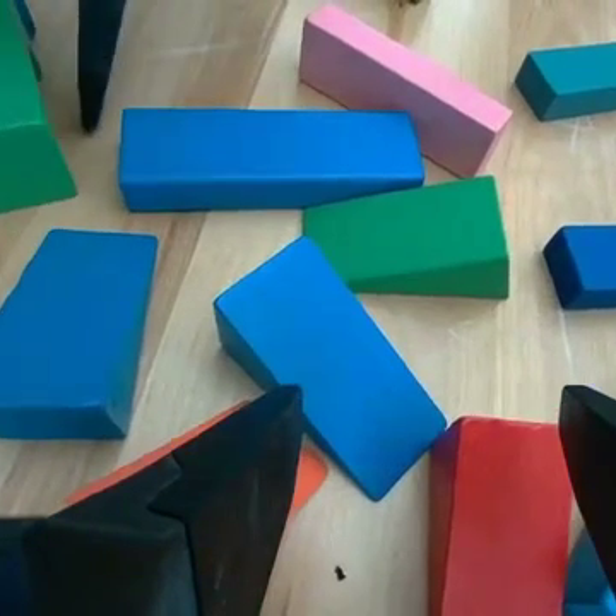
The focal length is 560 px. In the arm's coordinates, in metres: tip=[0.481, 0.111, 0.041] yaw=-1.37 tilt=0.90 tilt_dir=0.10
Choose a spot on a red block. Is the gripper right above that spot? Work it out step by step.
Red block: at (495, 512)
Going straight down, the gripper lands at: (402, 456)
Gap right in the image ≈ 0.019 m
Gap up in the image ≈ -0.016 m
Image right, in the arm's axes = (cos(yaw), sin(yaw)) = (cos(-1.37), sin(-1.37)) = (0.199, -0.980)
Image up, in the arm's axes = (-sin(yaw), cos(yaw)) = (0.980, 0.199)
Move = gap right × image right + gap up × image up = 0.019 × (0.199, -0.980) + (-0.016) × (0.980, 0.199) = (-0.012, -0.022) m
New position = tip + move = (0.481, 0.111) + (-0.012, -0.022) = (0.469, 0.089) m
Length of the move = √((-0.012)² + (-0.022)²) = 0.025 m
Lined up (within 0.02 m)? 0.025 ≥ 0.02, so no
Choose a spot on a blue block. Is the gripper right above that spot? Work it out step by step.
Blue block: at (325, 363)
Going straight down, the gripper lands at: (402, 456)
Gap right in the image ≈ -0.021 m
Gap up in the image ≈ 0.018 m
Image right, in the arm's axes = (cos(yaw), sin(yaw)) = (cos(-1.37), sin(-1.37)) = (0.199, -0.980)
Image up, in the arm's axes = (-sin(yaw), cos(yaw)) = (0.980, 0.199)
Move = gap right × image right + gap up × image up = -0.021 × (0.199, -0.980) + 0.018 × (0.980, 0.199) = (0.013, 0.024) m
New position = tip + move = (0.481, 0.111) + (0.013, 0.024) = (0.494, 0.135) m
Length of the move = √(0.013² + 0.024²) = 0.027 m
Lined up (within 0.02 m)? 0.027 ≥ 0.02, so no
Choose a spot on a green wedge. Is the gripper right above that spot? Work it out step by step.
Green wedge: at (411, 240)
Going straight down, the gripper lands at: (402, 456)
Gap right in the image ≈ 0.002 m
Gap up in the image ≈ 0.059 m
Image right, in the arm's axes = (cos(yaw), sin(yaw)) = (cos(-1.37), sin(-1.37)) = (0.199, -0.980)
Image up, in the arm's axes = (-sin(yaw), cos(yaw)) = (0.980, 0.199)
Move = gap right × image right + gap up × image up = 0.002 × (0.199, -0.980) + 0.059 × (0.980, 0.199) = (0.058, 0.010) m
New position = tip + move = (0.481, 0.111) + (0.058, 0.010) = (0.539, 0.121) m
Length of the move = √(0.058² + 0.010²) = 0.059 m
Lined up (within 0.02 m)? 0.059 ≥ 0.02, so no
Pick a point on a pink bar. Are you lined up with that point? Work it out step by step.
Pink bar: at (404, 89)
Going straight down, the gripper lands at: (402, 456)
Gap right in the image ≈ -0.002 m
Gap up in the image ≈ 0.113 m
Image right, in the arm's axes = (cos(yaw), sin(yaw)) = (cos(-1.37), sin(-1.37)) = (0.199, -0.980)
Image up, in the arm's axes = (-sin(yaw), cos(yaw)) = (0.980, 0.199)
Move = gap right × image right + gap up × image up = -0.002 × (0.199, -0.980) + 0.113 × (0.980, 0.199) = (0.110, 0.024) m
New position = tip + move = (0.481, 0.111) + (0.110, 0.024) = (0.591, 0.135) m
Length of the move = √(0.110² + 0.024²) = 0.113 m
Lined up (within 0.02 m)? 0.113 ≥ 0.02, so no
